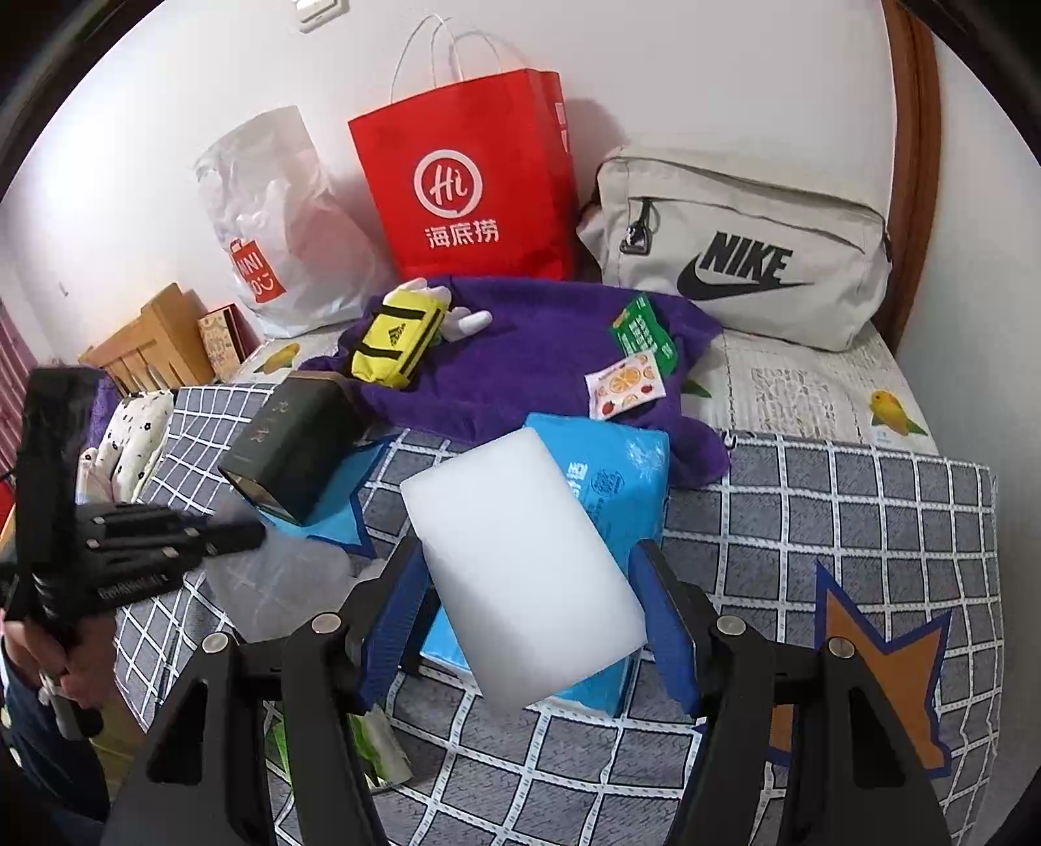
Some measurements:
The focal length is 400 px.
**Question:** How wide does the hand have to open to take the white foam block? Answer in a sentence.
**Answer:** I'd estimate 0.049 m.

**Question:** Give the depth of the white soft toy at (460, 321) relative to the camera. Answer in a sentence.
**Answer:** Its depth is about 0.392 m.

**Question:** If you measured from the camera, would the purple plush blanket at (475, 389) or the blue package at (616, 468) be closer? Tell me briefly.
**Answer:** The blue package, it seems.

